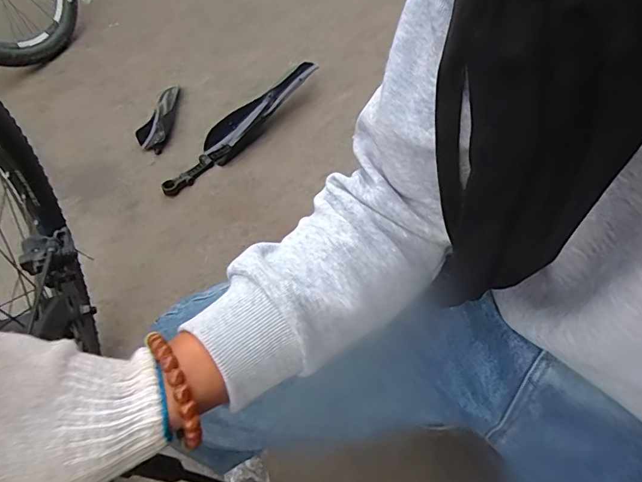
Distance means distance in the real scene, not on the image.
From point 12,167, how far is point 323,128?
720 millimetres

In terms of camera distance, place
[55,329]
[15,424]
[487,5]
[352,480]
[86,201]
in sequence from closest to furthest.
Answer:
[487,5] < [15,424] < [55,329] < [352,480] < [86,201]

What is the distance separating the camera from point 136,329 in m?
0.81

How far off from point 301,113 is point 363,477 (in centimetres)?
83.0

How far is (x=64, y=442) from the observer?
21.1 cm

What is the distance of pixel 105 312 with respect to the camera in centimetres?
81.8

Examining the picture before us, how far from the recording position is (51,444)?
208 mm

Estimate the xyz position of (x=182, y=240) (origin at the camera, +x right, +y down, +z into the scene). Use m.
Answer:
(-0.286, -0.003, 0.917)

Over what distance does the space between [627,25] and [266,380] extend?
25.5 centimetres

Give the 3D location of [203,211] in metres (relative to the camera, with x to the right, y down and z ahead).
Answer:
(-0.258, -0.066, 0.970)

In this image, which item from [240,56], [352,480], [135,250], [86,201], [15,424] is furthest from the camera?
[240,56]

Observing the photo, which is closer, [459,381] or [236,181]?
[459,381]

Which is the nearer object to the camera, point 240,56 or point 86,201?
point 86,201

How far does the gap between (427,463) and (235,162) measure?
0.73 metres

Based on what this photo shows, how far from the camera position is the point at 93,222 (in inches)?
37.62

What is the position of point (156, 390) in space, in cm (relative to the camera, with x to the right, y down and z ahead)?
(-8.8, 7.9, 24.0)

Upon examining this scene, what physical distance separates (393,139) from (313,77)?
0.97 meters

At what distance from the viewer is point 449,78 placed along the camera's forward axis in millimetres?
175

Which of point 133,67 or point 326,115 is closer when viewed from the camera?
point 326,115

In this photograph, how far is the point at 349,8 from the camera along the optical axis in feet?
4.92

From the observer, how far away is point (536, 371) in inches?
12.84

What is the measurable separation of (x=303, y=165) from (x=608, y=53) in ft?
3.02

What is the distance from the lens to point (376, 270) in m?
0.32
